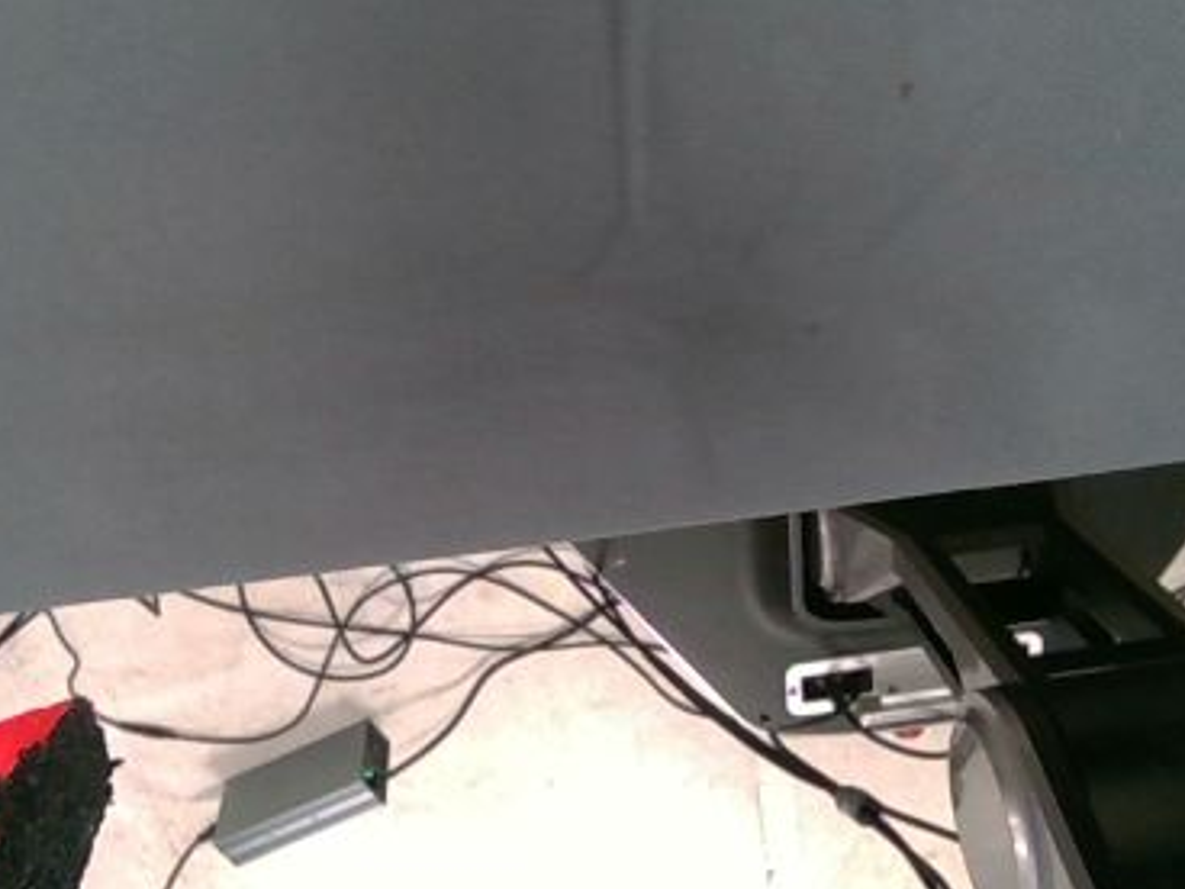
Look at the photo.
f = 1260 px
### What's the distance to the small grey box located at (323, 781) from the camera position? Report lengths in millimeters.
1383 mm

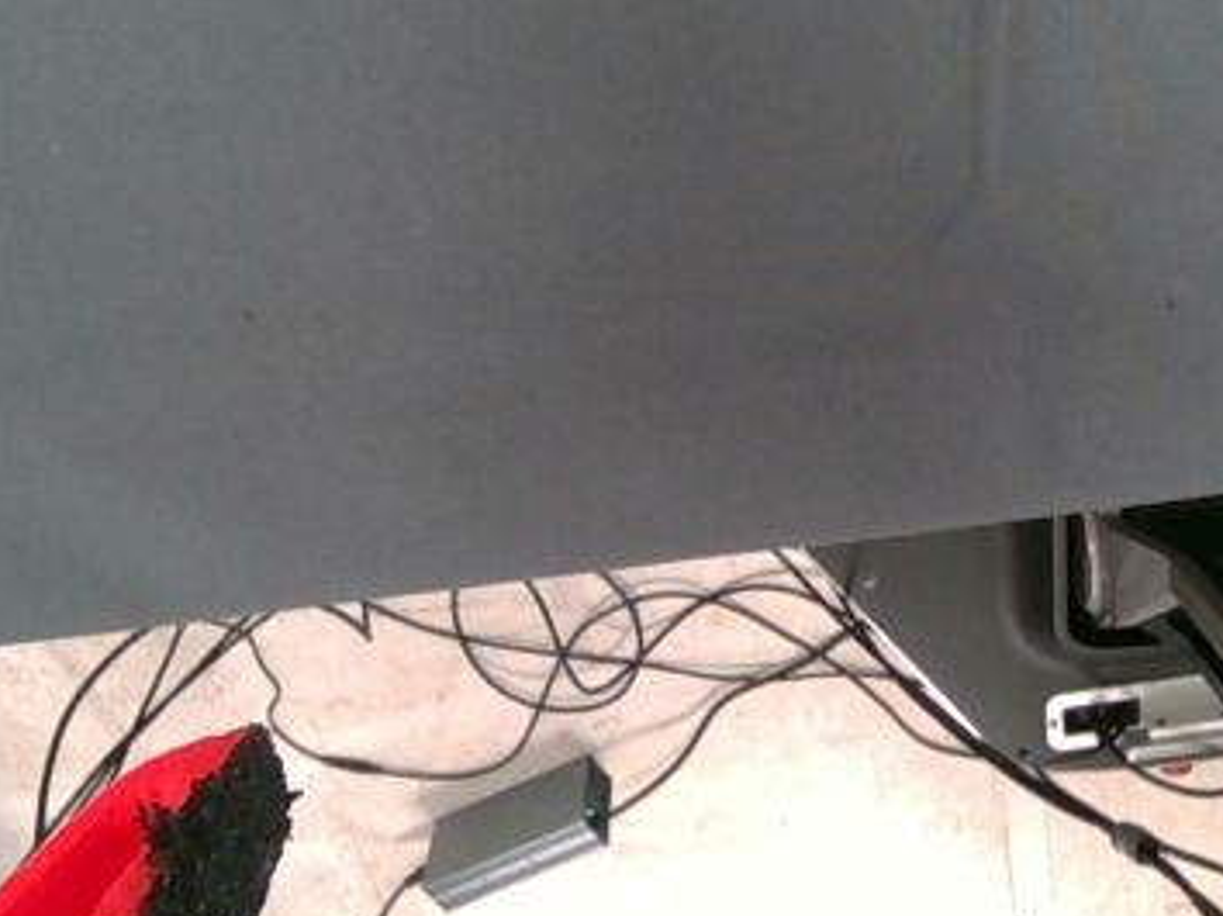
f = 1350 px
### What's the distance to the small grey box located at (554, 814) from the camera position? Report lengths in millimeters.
1385 mm

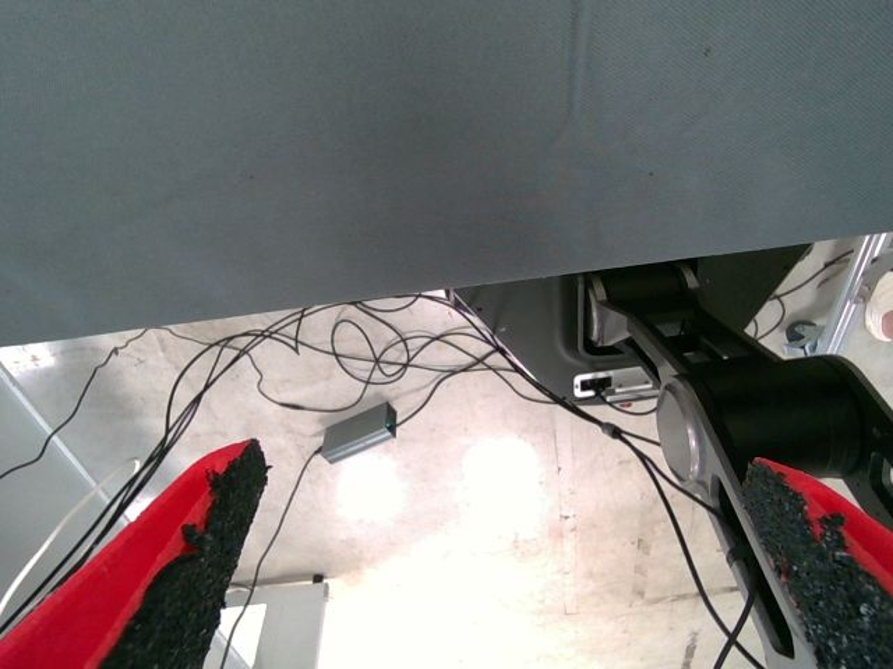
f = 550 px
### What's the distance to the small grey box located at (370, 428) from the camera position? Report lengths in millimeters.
1384 mm

